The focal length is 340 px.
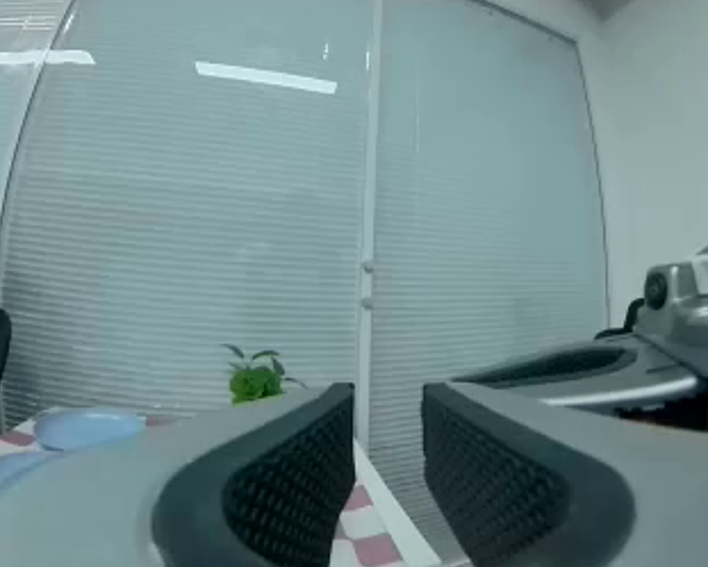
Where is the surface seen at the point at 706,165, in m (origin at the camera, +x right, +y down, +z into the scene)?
(1.402, -0.412, 0.902)

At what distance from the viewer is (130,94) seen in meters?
0.866

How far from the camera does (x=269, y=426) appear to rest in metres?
0.088

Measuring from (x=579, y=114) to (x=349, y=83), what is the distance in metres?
1.153

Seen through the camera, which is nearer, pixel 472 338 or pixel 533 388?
pixel 533 388

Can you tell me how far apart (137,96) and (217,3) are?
0.433 m

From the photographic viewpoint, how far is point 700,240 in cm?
95.9

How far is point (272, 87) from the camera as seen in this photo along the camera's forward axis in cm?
97.1

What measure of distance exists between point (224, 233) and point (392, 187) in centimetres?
53.6

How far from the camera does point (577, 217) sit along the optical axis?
1275 millimetres

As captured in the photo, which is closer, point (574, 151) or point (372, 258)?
point (372, 258)

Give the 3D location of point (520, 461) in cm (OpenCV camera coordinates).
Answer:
(3.6, 4.1, 6.9)

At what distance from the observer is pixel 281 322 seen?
3.272ft

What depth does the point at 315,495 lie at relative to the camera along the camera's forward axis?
0.096m

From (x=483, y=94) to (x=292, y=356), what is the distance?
46.88 inches

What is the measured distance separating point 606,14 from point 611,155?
932 millimetres

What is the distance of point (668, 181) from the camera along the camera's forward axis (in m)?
1.070

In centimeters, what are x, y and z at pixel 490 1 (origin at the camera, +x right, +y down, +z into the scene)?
(61.3, -128.7, 116.8)

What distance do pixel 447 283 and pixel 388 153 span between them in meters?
0.475

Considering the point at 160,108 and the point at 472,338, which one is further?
the point at 472,338

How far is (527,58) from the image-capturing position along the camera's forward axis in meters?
1.238
